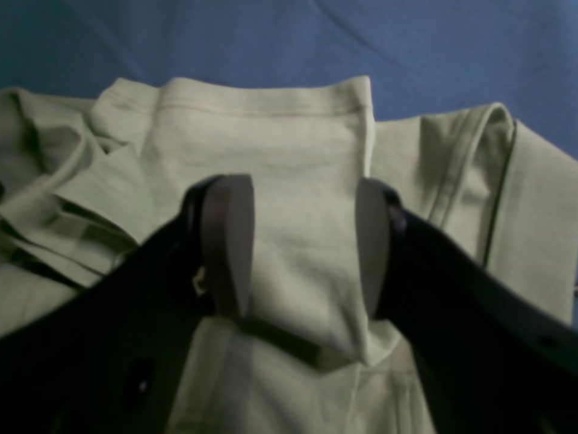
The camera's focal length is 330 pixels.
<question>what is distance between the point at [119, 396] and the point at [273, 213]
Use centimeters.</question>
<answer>13.0</answer>
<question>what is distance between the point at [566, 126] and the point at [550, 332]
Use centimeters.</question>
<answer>19.3</answer>
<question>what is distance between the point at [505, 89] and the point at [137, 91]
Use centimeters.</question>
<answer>23.3</answer>
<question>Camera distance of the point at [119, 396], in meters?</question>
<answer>0.061</answer>
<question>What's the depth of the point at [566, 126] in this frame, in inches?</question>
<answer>7.3</answer>
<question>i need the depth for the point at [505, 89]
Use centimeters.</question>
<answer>19.5</answer>
